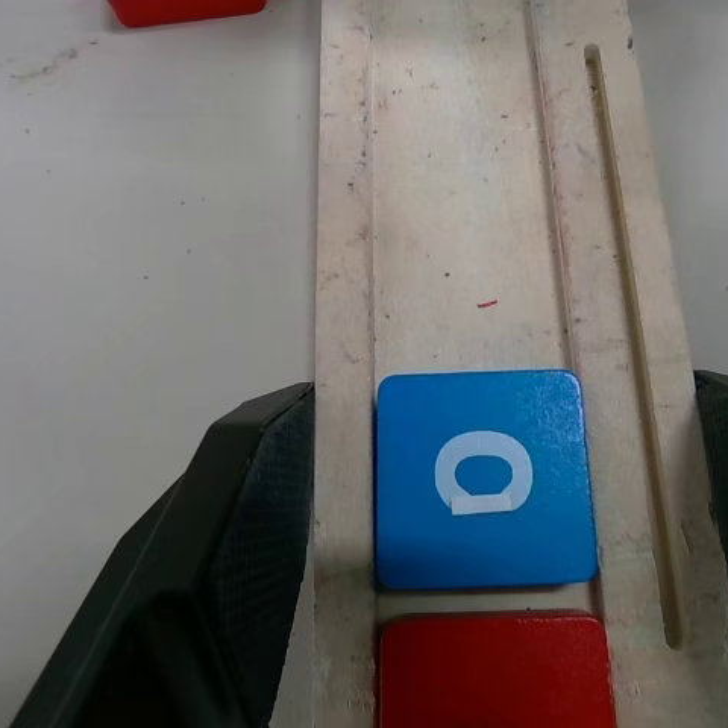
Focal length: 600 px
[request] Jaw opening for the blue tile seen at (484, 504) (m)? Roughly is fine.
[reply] ~0.03 m
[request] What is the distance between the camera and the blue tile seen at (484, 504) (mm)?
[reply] ~88 mm
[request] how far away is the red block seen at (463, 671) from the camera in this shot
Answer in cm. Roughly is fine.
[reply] ~8 cm
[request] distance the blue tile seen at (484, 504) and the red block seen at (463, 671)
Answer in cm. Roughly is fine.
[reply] ~2 cm
